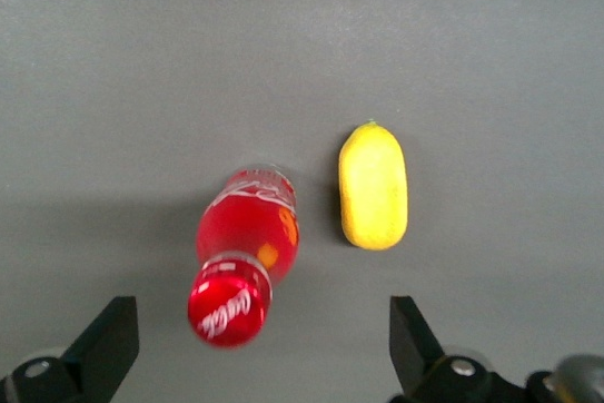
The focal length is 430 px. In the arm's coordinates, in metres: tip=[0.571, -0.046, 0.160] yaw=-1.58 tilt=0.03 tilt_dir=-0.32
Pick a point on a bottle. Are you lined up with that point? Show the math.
Bottle: pixel (241, 255)
Spot straight below the gripper: (258, 304)
Offset right in the picture: about -0.006 m
Offset up in the picture: about 0.017 m
Picture right, in the arm's axes = (cos(yaw), sin(yaw)) = (cos(-1.58), sin(-1.58)) = (-0.009, -1.000)
Picture up, in the arm's axes = (-sin(yaw), cos(yaw)) = (1.000, -0.009)
Move = offset right * picture right + offset up * picture up = -0.006 * (-0.009, -1.000) + 0.017 * (1.000, -0.009) = (0.017, 0.006) m
Target = tip + move = (0.571, -0.046) + (0.017, 0.006) = (0.588, -0.040) m
Distance to move = sqrt(0.017^2 + 0.006^2) = 0.018 m
Lined up (within 0.02 m)? 0.018 < 0.02, so yes
